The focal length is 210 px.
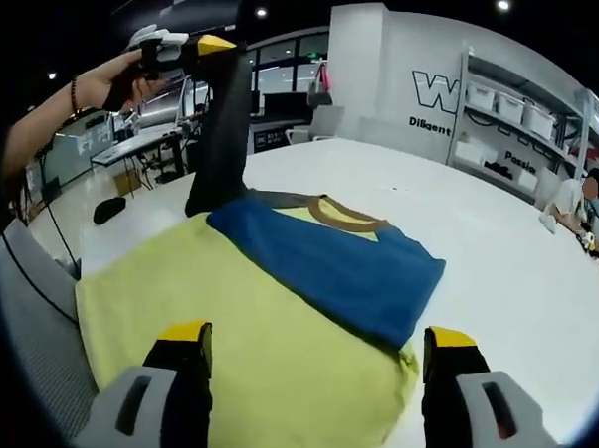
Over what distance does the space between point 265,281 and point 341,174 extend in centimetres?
38.1

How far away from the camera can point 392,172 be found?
0.567 meters

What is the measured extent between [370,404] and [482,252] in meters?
0.301

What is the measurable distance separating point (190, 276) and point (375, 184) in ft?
1.392

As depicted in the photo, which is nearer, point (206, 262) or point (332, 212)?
point (206, 262)

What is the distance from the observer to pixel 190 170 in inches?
96.13

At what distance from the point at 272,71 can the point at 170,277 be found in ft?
14.304

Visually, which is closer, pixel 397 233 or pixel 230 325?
pixel 230 325

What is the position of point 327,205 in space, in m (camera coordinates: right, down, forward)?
(0.047, -0.031, 0.347)

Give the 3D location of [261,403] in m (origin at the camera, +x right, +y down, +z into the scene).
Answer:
(-0.030, 0.124, 0.104)

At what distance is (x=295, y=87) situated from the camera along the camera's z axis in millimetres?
3194

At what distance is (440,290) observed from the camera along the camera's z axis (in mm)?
190

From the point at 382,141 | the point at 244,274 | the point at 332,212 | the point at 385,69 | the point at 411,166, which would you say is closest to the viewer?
the point at 244,274

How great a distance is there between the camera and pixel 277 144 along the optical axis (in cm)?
223.5

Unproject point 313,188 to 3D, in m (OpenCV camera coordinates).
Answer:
(0.029, -0.073, 0.423)

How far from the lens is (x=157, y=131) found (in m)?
0.491

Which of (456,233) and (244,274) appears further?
(456,233)

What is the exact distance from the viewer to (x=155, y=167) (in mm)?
3155

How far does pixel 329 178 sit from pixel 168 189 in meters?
0.393

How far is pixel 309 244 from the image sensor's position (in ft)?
0.838

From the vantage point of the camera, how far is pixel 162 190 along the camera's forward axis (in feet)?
1.427

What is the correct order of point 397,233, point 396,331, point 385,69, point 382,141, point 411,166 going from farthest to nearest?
point 385,69, point 382,141, point 411,166, point 397,233, point 396,331

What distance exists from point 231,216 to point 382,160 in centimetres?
60.2
